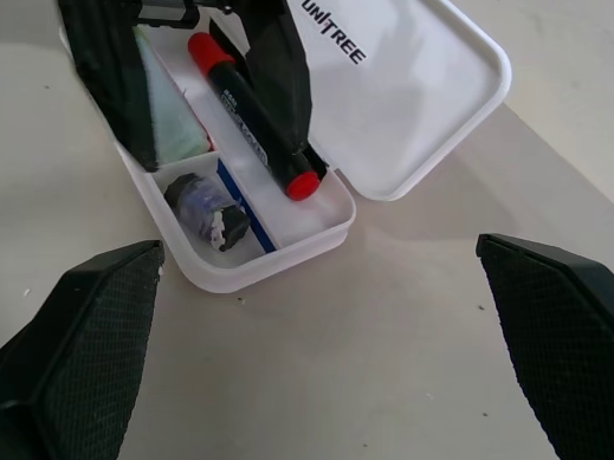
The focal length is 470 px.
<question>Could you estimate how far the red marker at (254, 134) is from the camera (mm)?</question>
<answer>228 mm from the camera.</answer>
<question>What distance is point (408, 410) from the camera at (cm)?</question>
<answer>18.2 cm.</answer>
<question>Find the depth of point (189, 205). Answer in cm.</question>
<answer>Looks like 19.7 cm.</answer>
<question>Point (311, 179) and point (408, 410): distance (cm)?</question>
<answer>I get 10.7 cm.</answer>
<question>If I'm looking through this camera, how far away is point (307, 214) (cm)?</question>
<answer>It's about 22.4 cm away.</answer>
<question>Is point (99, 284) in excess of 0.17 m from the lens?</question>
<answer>Nope.</answer>
